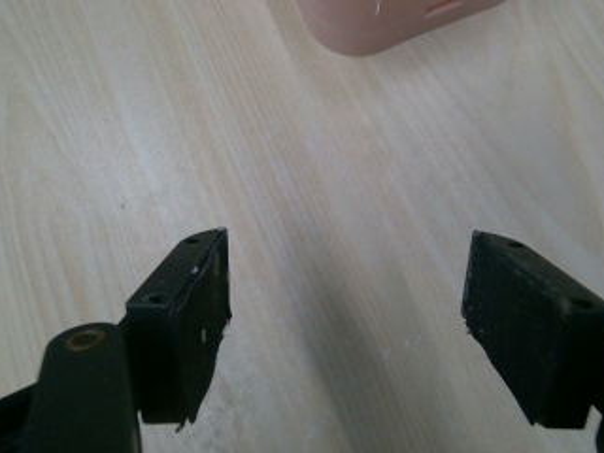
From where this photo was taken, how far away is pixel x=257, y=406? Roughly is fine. 5in from the camera.
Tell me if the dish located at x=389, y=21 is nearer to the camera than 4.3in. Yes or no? No
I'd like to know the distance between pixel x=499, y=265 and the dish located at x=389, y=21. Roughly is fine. Approximately 4in.
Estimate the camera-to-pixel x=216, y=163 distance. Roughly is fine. Maybe 6in.
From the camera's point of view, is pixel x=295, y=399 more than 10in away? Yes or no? No
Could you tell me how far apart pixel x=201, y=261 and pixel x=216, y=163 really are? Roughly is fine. My estimate is 3in.
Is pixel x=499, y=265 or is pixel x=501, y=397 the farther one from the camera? Pixel x=501, y=397 is the farther one.
